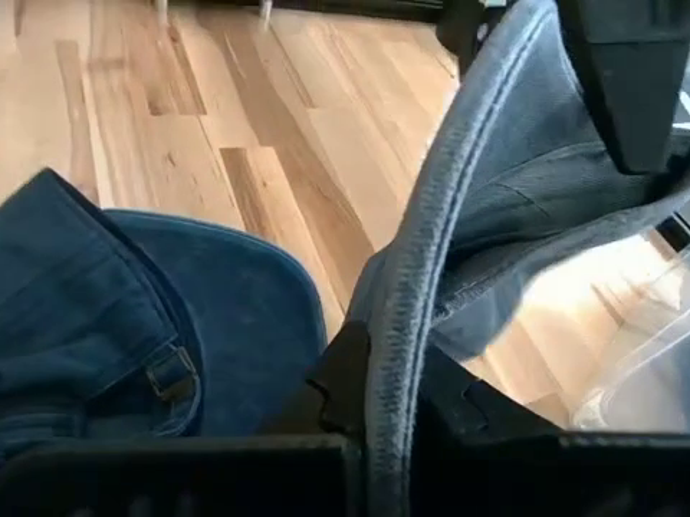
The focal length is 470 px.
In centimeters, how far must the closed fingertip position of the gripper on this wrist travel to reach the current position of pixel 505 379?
22.6

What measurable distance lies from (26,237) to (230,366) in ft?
0.382

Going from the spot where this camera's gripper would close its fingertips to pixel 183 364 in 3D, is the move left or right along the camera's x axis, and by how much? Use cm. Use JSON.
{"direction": "left", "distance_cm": 8.9}

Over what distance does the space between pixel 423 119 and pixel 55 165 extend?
32.8 centimetres

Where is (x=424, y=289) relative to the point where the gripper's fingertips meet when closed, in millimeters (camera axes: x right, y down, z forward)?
(3, -14, -35)

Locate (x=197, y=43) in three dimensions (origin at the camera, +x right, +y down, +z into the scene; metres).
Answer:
(-0.140, -0.204, 0.442)

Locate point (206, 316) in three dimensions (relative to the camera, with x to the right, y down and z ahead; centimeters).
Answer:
(-7.6, 3.2, 25.4)

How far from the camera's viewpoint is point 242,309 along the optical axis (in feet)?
0.857

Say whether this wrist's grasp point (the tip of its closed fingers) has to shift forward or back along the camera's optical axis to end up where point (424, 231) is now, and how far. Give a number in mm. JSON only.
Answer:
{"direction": "back", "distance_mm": 33}

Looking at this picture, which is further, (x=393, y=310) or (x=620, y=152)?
(x=620, y=152)

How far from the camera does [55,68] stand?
0.367 meters

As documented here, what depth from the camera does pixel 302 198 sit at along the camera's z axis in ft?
1.168

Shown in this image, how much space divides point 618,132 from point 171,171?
0.291 metres

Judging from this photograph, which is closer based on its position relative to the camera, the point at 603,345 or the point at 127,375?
the point at 127,375

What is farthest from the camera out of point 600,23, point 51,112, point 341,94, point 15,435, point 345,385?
point 341,94

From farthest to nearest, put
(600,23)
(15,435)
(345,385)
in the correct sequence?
(15,435), (600,23), (345,385)

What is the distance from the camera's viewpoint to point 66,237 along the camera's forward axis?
222 mm

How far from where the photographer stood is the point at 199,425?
216mm

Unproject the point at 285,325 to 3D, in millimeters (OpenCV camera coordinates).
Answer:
(-34, 38, 267)

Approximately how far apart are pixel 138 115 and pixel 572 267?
377 mm

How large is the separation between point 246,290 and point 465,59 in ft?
0.532

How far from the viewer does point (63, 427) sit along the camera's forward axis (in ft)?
0.668

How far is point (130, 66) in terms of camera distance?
1.295 ft

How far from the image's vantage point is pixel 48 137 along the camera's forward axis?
0.323 meters

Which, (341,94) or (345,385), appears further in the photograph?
(341,94)

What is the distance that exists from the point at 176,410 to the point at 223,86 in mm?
299

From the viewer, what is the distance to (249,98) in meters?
0.414
